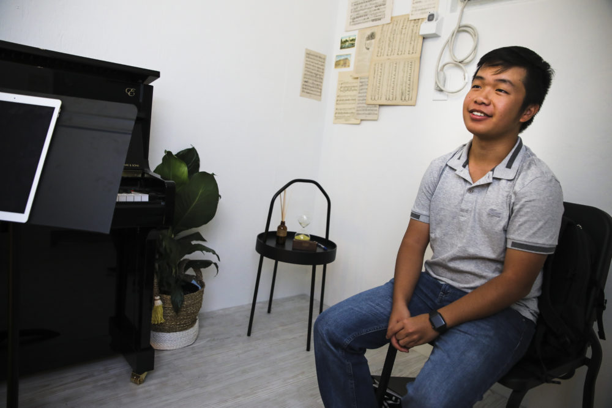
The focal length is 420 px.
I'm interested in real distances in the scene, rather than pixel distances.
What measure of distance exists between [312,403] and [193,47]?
1.79 meters

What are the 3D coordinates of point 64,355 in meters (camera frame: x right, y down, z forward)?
(-1.00, 0.63, 1.76)

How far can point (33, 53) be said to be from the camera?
1518 mm

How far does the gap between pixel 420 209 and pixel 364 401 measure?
69 cm

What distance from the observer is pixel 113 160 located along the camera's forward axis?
972 millimetres

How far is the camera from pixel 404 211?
235 cm

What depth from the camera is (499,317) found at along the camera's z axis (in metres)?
1.29

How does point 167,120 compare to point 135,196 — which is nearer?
point 135,196

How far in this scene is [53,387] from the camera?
1663 mm

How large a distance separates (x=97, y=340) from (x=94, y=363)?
0.41ft

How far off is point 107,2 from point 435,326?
1892 millimetres

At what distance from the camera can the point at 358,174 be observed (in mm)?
2629

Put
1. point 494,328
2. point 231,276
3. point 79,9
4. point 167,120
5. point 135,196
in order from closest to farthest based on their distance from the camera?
point 494,328, point 135,196, point 79,9, point 167,120, point 231,276

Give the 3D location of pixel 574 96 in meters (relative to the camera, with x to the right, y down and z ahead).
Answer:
(1.10, -0.44, 1.73)

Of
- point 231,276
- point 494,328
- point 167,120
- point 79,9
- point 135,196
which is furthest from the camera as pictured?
point 231,276

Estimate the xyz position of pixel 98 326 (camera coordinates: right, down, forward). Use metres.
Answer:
(-0.90, 0.54, 1.84)

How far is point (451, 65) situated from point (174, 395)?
1994 mm

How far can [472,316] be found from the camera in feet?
4.14

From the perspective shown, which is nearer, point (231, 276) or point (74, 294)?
point (74, 294)

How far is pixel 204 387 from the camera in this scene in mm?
1768

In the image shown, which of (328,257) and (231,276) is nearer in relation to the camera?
(328,257)

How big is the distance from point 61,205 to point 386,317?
101 centimetres

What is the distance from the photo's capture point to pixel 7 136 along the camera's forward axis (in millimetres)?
937
